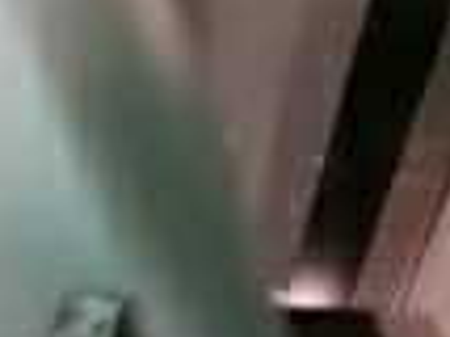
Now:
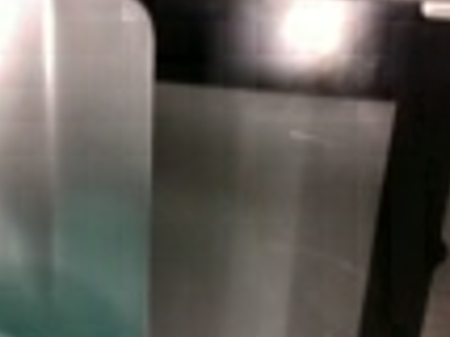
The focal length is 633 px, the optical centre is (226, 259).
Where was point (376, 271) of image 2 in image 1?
[379, 10]
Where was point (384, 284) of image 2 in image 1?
[387, 30]
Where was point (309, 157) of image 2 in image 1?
out of view
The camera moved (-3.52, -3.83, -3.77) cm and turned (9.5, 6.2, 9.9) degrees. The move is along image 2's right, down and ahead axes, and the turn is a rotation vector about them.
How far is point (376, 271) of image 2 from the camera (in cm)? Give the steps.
Same point in image 1: (379, 10)
Lens distortion: small
Corrected for the turn = (379, 10) rotated by (-9.5, -6.2, -9.9) degrees = (269, 112)
Shift in y = 112 - 271 = -159 px
Pixels from centre = 112 - 259 = -147 px
Depth = (focal length * move down - pixels from centre * move ahead) / shift = (633 * (-3.83) - (-147) * (-3.77)) / (-159) = (-2424.39 - 554.19) / (-159) = -2978.58 / (-159) = 18.7 cm
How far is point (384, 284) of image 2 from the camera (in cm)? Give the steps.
Same point in image 1: (387, 30)
Lens distortion: small
Corrected for the turn = (387, 30) rotated by (-9.5, -6.2, -9.9) degrees = (280, 129)
Shift in y = 129 - 284 = -155 px
Pixels from centre = 129 - 259 = -130 px
Depth = (focal length * move down - pixels from centre * move ahead) / shift = (633 * (-3.83) - (-130) * (-3.77)) / (-155) = (-2424.39 - 490.1) / (-155) = -2914.49 / (-155) = 18.8 cm
